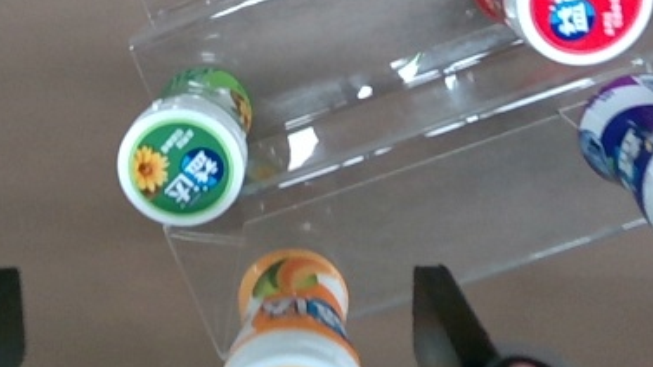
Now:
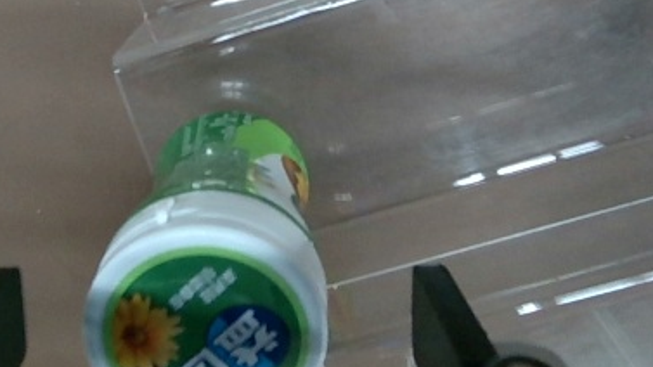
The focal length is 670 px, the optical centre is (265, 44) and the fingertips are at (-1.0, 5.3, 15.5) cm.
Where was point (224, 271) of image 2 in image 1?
[187, 131]
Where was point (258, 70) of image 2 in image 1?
[218, 43]
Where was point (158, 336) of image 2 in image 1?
[156, 168]
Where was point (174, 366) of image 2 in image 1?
[165, 184]
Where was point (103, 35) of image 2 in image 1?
[122, 33]
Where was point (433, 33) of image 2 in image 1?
[322, 13]
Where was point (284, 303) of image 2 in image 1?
[219, 147]
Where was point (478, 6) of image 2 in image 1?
out of view
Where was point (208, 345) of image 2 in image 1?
[182, 171]
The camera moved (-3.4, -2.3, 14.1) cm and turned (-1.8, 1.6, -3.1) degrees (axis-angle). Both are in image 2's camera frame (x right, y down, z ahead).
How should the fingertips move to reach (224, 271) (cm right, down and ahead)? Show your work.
Same point in image 1: (187, 131)
Lens distortion: small
Without the rotation = (187, 131) rotated by (1.8, -1.6, 3.1) degrees = (164, 105)
Disparity in y = 105 - 271 = -166 px
Pixels from centre = 105 - 44 = 61 px
Depth = (focal length × move down - pixels from centre × move ahead) / disparity = (670 × (-2.3) - 61 × 14.1) / (-166) = (-1541 - 860.1) / (-166) = -2401.1 / (-166) = 14.5 cm
Right of the camera = (x - centre x) × depth / focal length = (224 - 265) × 14.5 / 670 = -0.9 cm
Down from the camera = (y - centre y) × depth / focal length = (271 - 44) × 14.5 / 670 = 4.9 cm
From the fingertips = (right, down, depth) - fingertips = (-0.9, 4.9, 14.5) - (-1.0, 5.3, 15.5) = (0.1, -0.4, -1.0) cm
Between the fingers? yes
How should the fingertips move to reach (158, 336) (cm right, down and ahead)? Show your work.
Same point in image 1: (156, 168)
Lens distortion: small
Without the rotation = (156, 168) rotated by (1.8, -1.6, 3.1) degrees = (131, 140)
Disparity in y = 140 - 336 = -196 px
Pixels from centre = 140 - 44 = 96 px
Depth = (focal length × move down - pixels from centre × move ahead) / disparity = (670 × (-2.3) - 96 × 14.1) / (-196) = (-1541 - 1353.6) / (-196) = -2894.6 / (-196) = 14.8 cm
Right of the camera = (x - centre x) × depth / focal length = (158 - 265) × 14.8 / 670 = -2.4 cm
Down from the camera = (y - centre y) × depth / focal length = (336 - 44) × 14.8 / 670 = 6.5 cm
From the fingertips = (right, down, depth) - fingertips = (-2.4, 6.5, 14.8) - (-1.0, 5.3, 15.5) = (-1.4, 1.2, -0.7) cm
Between the fingers? maybe
